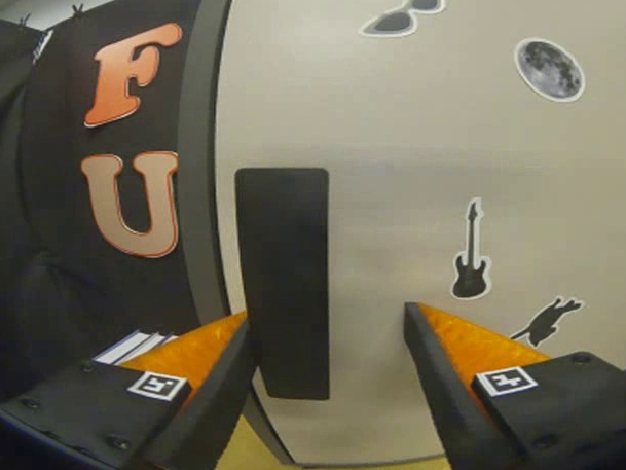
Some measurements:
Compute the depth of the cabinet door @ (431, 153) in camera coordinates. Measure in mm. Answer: 132 millimeters.
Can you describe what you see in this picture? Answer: Your open gripper with orange-tipped fingers is facing a light metallic door with a dark rectangular panel and several stickers, next to a black surface with the orange-edged letters F and U on it.
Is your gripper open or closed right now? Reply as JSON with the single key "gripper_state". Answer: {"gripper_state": "open"}
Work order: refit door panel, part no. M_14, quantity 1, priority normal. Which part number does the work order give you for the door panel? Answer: M_14
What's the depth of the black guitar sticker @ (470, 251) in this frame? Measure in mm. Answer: 140 millimeters.
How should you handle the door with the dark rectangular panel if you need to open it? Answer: Grip its edge or handle and pull gently.
